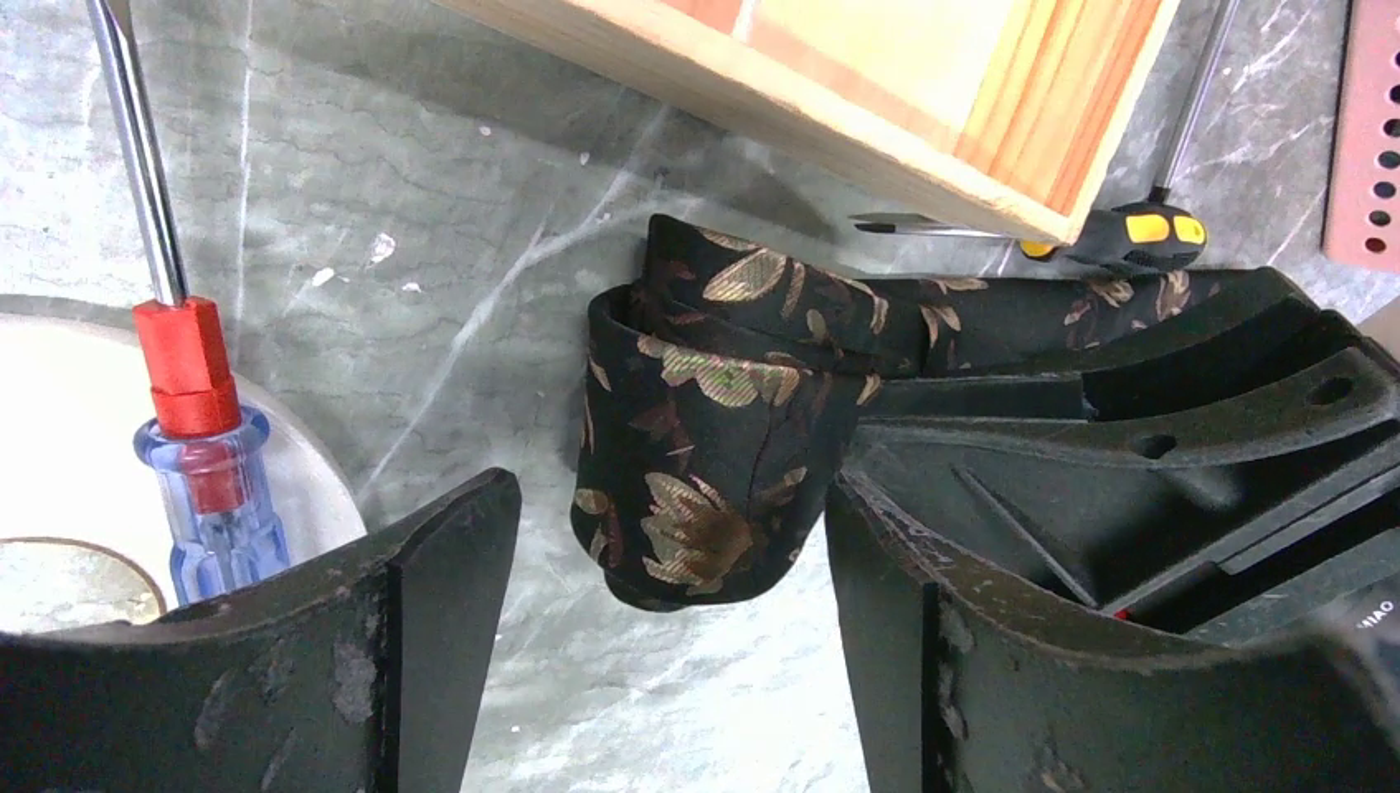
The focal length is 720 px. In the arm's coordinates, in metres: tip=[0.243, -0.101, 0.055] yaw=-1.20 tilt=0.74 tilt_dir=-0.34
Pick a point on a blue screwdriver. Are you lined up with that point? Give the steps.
Blue screwdriver: pixel (202, 438)
Going straight down, the gripper lands at: (660, 477)
Offset right in the image ≈ -0.080 m
Offset up in the image ≈ 0.019 m
Image right, in the arm's axes = (cos(yaw), sin(yaw)) = (cos(-1.20), sin(-1.20)) = (0.362, -0.932)
Image up, in the arm's axes = (-sin(yaw), cos(yaw)) = (0.932, 0.362)
Move = offset right × image right + offset up × image up = -0.080 × (0.362, -0.932) + 0.019 × (0.932, 0.362) = (-0.011, 0.081) m
Goal = tip + move = (0.243, -0.101) + (-0.011, 0.081) = (0.232, -0.020) m
Length of the move = √((-0.011)² + 0.081²) = 0.082 m
Lined up (within 0.02 m)? 0.082 ≥ 0.02, so no
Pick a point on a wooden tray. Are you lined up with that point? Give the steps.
Wooden tray: pixel (955, 99)
Going straight down, the gripper lands at: (660, 477)
Offset right in the image ≈ 0.114 m
Offset up in the image ≈ 0.080 m
Image right, in the arm's axes = (cos(yaw), sin(yaw)) = (cos(-1.20), sin(-1.20)) = (0.362, -0.932)
Image up, in the arm's axes = (-sin(yaw), cos(yaw)) = (0.932, 0.362)
Move = offset right × image right + offset up × image up = 0.114 × (0.362, -0.932) + 0.080 × (0.932, 0.362) = (0.116, -0.077) m
Goal = tip + move = (0.243, -0.101) + (0.116, -0.077) = (0.359, -0.178) m
Length of the move = √(0.116² + (-0.077)²) = 0.139 m
Lined up (within 0.02 m)? 0.139 ≥ 0.02, so no
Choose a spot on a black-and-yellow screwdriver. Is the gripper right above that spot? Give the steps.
Black-and-yellow screwdriver: pixel (1139, 238)
Going straight down, the gripper lands at: (660, 477)
Offset right in the image ≈ 0.194 m
Offset up in the image ≈ 0.039 m
Image right, in the arm's axes = (cos(yaw), sin(yaw)) = (cos(-1.20), sin(-1.20)) = (0.362, -0.932)
Image up, in the arm's axes = (-sin(yaw), cos(yaw)) = (0.932, 0.362)
Move = offset right × image right + offset up × image up = 0.194 × (0.362, -0.932) + 0.039 × (0.932, 0.362) = (0.107, -0.167) m
Goal = tip + move = (0.243, -0.101) + (0.107, -0.167) = (0.350, -0.268) m
Length of the move = √(0.107² + (-0.167)²) = 0.198 m
Lined up (within 0.02 m)? 0.198 ≥ 0.02, so no
